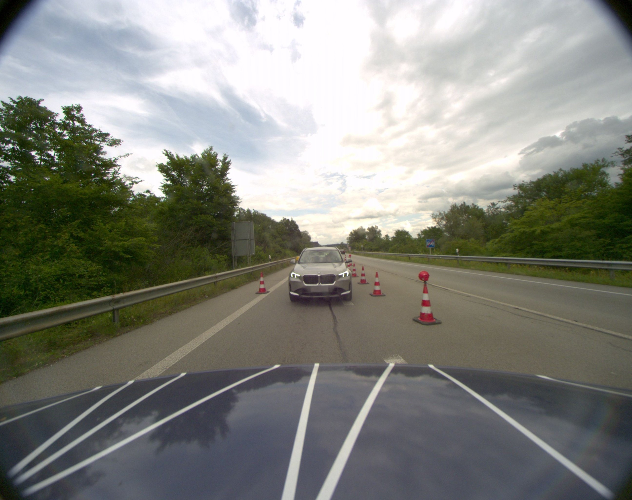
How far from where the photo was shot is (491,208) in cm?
6263

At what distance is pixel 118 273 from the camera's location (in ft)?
23.4

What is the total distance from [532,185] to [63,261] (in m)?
86.4

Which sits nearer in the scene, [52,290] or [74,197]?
[52,290]

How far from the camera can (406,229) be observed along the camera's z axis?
216ft

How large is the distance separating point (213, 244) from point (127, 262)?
32.7ft

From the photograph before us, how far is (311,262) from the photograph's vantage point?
8.04m

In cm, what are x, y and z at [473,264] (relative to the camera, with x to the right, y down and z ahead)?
(1164, 90, 1649)

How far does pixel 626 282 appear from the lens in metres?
7.87

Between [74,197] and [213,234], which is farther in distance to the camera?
[213,234]

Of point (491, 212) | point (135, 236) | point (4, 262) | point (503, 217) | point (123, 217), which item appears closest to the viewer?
point (4, 262)

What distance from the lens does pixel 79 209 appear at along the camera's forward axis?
6.37m

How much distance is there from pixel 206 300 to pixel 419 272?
39.3ft

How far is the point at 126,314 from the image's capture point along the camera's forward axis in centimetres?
499

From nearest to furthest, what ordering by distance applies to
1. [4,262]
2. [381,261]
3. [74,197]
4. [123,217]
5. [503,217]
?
1. [4,262]
2. [74,197]
3. [123,217]
4. [381,261]
5. [503,217]

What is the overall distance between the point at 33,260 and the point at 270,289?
23.5ft

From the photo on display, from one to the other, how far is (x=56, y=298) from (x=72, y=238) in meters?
2.64

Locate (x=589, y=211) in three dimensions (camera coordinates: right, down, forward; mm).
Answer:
(19627, -2978, 15999)

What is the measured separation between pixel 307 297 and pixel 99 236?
21.0 ft

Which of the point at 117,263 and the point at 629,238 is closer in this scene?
the point at 117,263

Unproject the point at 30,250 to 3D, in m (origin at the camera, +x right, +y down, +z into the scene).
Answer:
(-7.98, -0.06, 6.19)

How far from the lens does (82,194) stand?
6.58 meters

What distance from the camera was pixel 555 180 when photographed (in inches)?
2099
